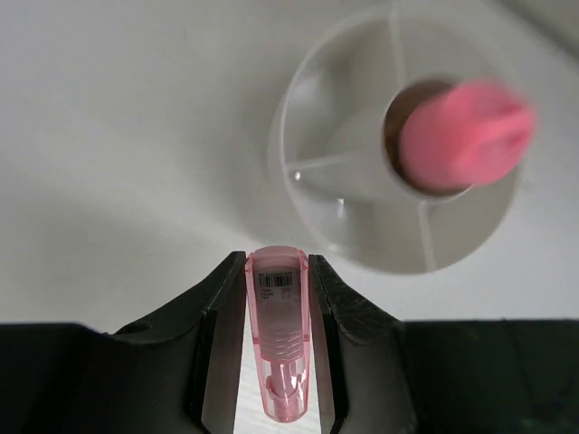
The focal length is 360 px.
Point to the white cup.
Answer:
(274,149)

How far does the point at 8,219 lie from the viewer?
249mm

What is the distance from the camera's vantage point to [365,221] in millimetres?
298

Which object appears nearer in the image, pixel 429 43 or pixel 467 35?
pixel 429 43

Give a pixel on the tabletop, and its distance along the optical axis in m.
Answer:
(109, 136), 0.260 m

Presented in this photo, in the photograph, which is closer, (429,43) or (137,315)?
(429,43)

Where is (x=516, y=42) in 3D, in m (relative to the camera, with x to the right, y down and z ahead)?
(0.209, -0.167, 0.327)

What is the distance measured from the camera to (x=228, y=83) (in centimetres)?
27.4

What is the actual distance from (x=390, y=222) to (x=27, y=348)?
0.231 meters

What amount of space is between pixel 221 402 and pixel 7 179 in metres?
0.257

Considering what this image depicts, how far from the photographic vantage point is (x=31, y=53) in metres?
0.247

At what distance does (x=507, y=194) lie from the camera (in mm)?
218

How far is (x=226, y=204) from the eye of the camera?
0.915 ft

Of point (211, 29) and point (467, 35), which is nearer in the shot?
point (211, 29)

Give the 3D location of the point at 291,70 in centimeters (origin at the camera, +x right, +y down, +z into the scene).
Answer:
(0.0, -12.2, 28.3)

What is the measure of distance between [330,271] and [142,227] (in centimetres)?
19.6

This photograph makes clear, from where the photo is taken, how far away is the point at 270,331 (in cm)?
14.8

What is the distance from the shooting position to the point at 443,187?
17.6cm

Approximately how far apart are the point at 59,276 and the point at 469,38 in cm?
39.3
